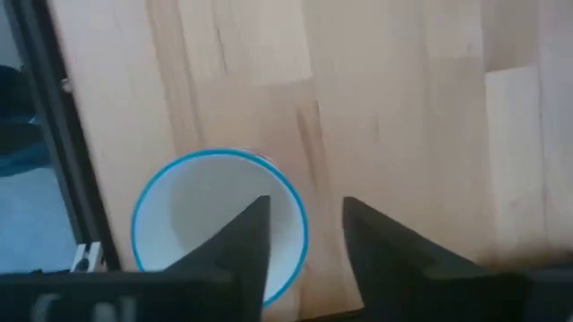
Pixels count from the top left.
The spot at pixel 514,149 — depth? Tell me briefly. Approximately 10.0 inches.
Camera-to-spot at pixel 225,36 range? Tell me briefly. Roughly 9.0 inches.
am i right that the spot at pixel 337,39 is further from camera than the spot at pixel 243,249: Yes
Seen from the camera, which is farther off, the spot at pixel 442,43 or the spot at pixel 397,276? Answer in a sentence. My answer is the spot at pixel 442,43.
